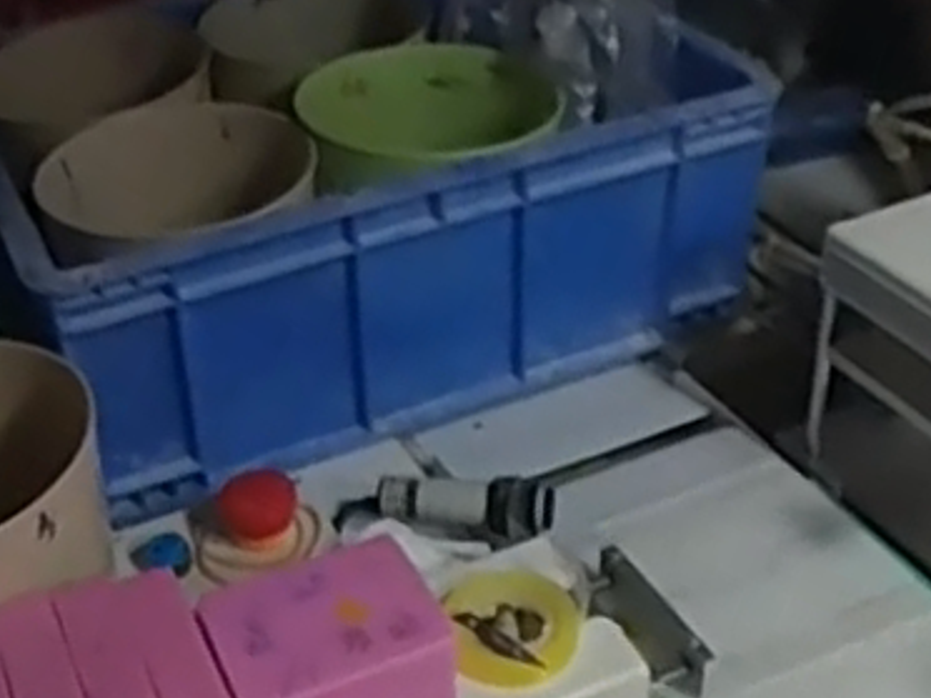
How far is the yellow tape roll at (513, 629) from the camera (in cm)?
46.4
